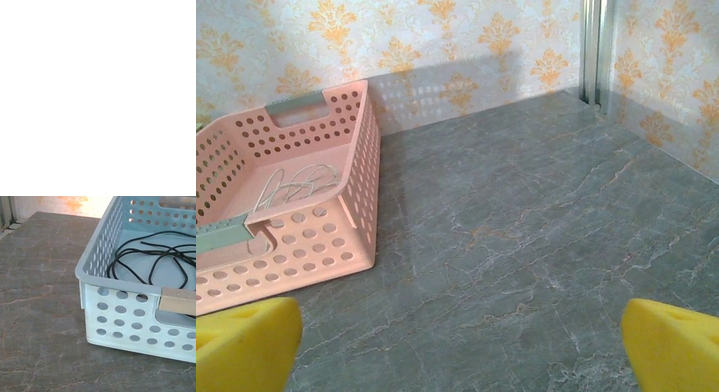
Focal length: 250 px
How far into the scene is point x=26, y=218, counting from the camera, in cm?
52
Which is closer to the camera if you compare the table at pixel x=2, y=329 and point x=66, y=250?
table at pixel x=2, y=329
What margin of depth does point x=85, y=201 have over point x=77, y=331, in cm?
23
Please compare point x=4, y=339 and point x=43, y=259 and say which is nearer to the camera.
point x=4, y=339
Let me know the depth of point x=100, y=274. (in cm)
27
Estimate the distance that separates point x=4, y=339 and point x=66, y=250. (in cm)
18
